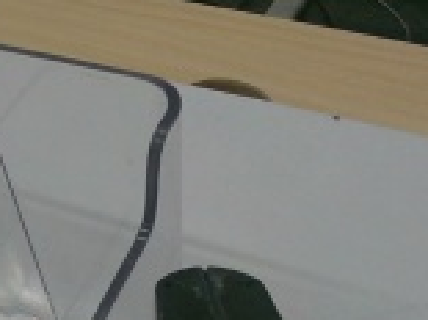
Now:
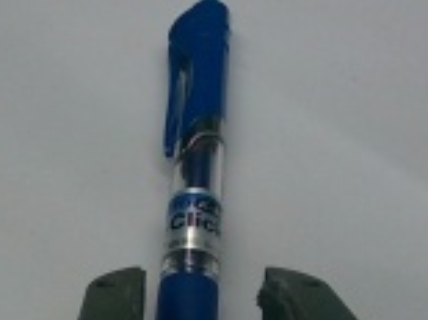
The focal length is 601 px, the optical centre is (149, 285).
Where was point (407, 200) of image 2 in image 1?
out of view
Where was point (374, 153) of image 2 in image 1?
out of view
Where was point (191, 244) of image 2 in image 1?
out of view
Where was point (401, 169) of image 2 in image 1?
out of view
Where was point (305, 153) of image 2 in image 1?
out of view
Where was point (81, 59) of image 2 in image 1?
out of view
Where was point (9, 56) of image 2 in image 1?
out of view
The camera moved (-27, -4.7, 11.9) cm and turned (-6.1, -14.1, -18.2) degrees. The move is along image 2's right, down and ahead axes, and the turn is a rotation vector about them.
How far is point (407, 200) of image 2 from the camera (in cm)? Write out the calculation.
In image 1: out of view, so can't triangulate
Depth ≈ 12.8 cm
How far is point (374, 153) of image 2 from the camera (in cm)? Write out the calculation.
In image 1: out of view, so can't triangulate
Depth ≈ 13.6 cm
